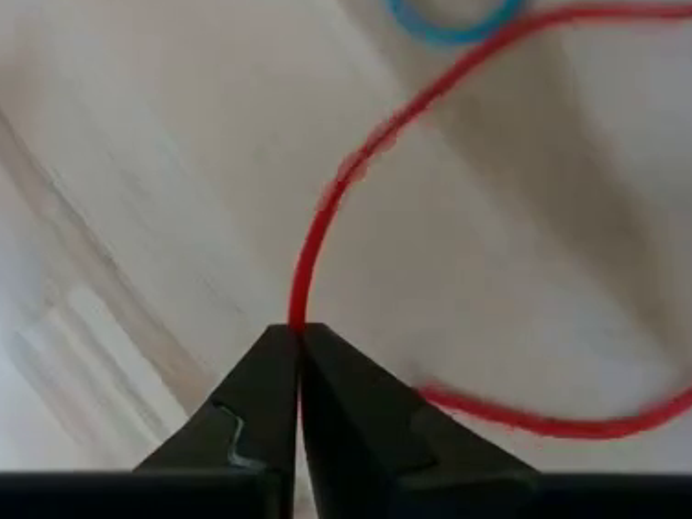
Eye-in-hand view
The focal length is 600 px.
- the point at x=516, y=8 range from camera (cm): 12.1
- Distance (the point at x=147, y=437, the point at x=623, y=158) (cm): 13.6
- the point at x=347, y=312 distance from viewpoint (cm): 14.3
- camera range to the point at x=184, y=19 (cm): 13.2
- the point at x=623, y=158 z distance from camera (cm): 12.5
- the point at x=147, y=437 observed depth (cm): 16.4
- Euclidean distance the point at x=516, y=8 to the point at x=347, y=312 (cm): 7.3
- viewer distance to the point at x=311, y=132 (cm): 13.4
